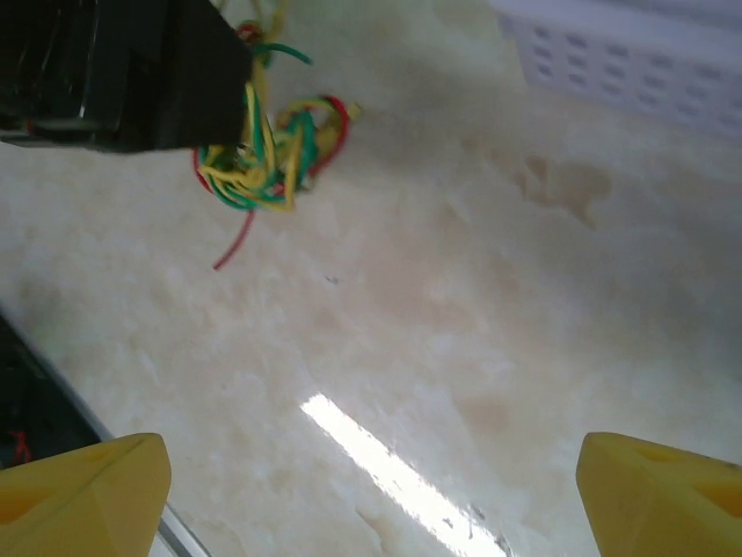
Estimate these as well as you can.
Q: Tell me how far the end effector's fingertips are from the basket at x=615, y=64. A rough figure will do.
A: 17 cm away.
